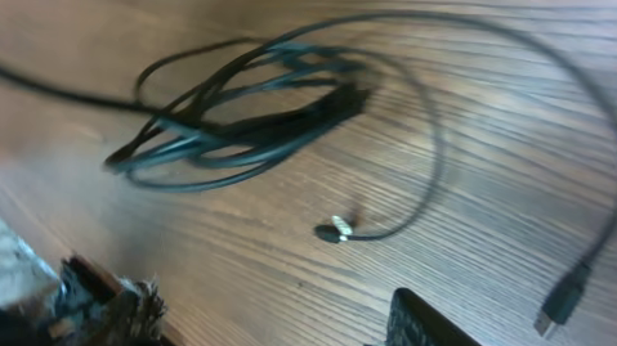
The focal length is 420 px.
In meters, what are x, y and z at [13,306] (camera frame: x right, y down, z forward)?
(-1.440, 0.656, 1.957)

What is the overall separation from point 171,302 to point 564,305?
0.387m

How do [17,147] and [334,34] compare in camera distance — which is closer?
[334,34]

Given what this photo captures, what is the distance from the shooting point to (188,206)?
0.439m

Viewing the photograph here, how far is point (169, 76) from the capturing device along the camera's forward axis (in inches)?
16.76

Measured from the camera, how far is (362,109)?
31.4 cm

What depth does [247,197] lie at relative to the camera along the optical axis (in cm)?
39.1

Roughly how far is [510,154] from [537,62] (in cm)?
5.7

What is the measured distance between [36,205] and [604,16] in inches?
29.21

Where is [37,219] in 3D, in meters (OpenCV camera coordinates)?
(-0.440, 0.076, 0.651)

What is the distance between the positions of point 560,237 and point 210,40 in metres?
0.320

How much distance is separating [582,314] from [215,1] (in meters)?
0.365

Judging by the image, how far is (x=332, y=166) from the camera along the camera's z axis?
336 millimetres

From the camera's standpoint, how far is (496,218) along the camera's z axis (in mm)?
277

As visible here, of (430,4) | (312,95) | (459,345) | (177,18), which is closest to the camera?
(459,345)

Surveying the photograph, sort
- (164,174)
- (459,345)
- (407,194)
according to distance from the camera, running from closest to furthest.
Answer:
(459,345)
(407,194)
(164,174)

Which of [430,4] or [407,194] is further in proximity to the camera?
[407,194]

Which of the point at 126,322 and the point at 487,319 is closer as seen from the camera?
the point at 126,322

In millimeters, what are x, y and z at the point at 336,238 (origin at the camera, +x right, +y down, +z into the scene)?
(22, 53, 344)

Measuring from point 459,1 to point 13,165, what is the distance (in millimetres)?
734

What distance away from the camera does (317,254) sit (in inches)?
14.06

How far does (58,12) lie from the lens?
53.1cm

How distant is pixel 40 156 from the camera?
615 millimetres
